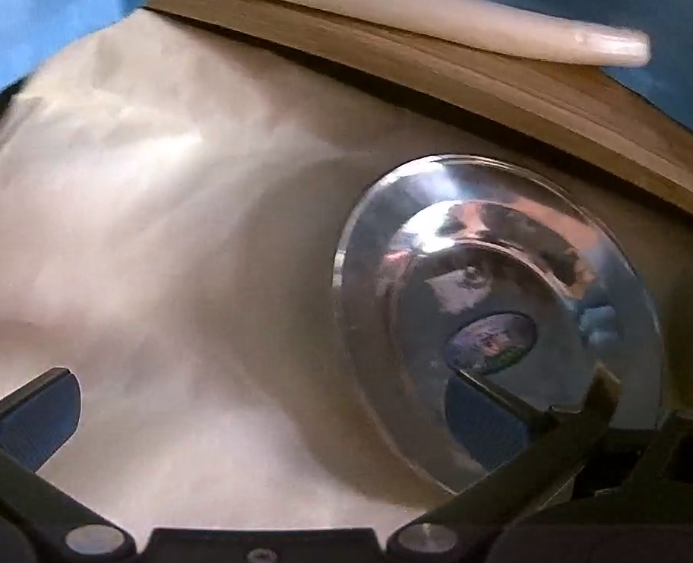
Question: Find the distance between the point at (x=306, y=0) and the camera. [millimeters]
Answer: approx. 206 millimeters

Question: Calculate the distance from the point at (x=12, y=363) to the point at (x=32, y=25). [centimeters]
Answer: approx. 12.2 centimeters

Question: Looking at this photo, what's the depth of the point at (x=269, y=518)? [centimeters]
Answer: approx. 17.9 centimeters

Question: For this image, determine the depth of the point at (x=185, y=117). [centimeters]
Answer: approx. 24.7 centimeters

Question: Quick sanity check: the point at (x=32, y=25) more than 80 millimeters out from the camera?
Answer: yes

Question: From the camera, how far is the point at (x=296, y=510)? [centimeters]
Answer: approx. 18.3 centimeters

